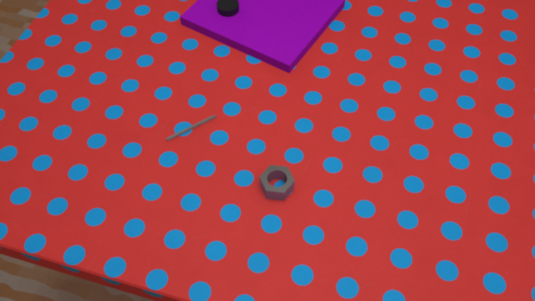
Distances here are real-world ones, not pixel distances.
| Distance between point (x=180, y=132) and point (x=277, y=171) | 125 mm |
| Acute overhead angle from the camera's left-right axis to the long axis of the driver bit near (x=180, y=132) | 33° |
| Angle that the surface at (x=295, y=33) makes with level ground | 0° |
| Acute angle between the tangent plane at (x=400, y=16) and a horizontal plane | 0° |
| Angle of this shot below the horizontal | 55° |
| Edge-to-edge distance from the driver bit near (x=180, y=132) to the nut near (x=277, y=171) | 99 mm |
